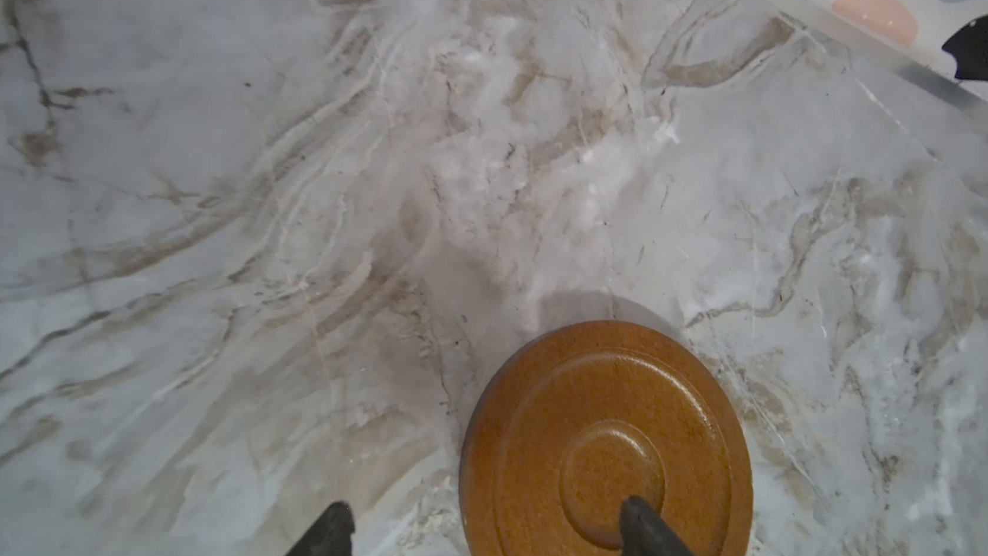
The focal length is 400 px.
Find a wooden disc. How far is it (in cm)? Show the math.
Pixel: (568, 417)
Edge pixels: (459, 478), (751, 478)
Size in the image = 751 − 459 = 292 px
Real size ≈ 11.0 cm
Depth = focal length × real size ÷ size in the image = 400 × 11.0 ÷ 292 = 15.1 cm
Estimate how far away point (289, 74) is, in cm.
15.2
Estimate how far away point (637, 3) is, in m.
0.187
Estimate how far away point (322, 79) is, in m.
0.154
